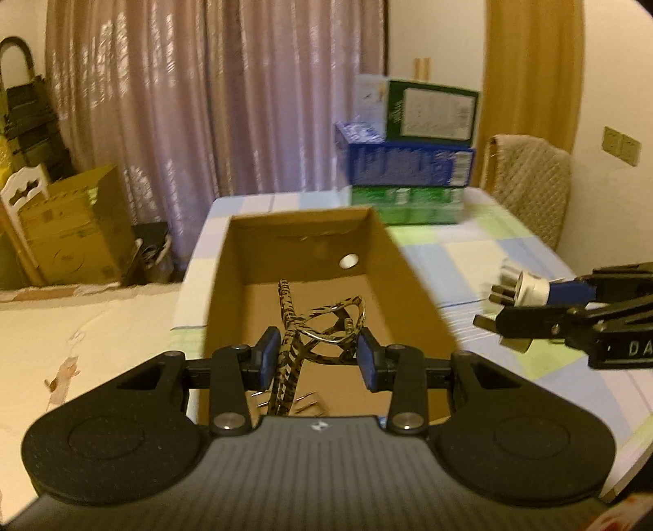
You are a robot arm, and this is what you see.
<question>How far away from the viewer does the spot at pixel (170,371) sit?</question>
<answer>3.2 in</answer>
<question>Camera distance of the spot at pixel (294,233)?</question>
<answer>17.7 in</answer>
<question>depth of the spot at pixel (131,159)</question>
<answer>54.1 in</answer>
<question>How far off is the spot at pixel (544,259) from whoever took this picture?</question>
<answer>21.9 in</answer>
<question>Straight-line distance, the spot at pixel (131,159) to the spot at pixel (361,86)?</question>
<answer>52.9 in</answer>
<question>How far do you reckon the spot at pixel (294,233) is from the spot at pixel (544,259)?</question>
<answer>21.9 in</answer>
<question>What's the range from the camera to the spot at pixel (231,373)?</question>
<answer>3.3 in</answer>
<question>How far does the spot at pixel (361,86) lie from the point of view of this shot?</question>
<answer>26.0 in</answer>
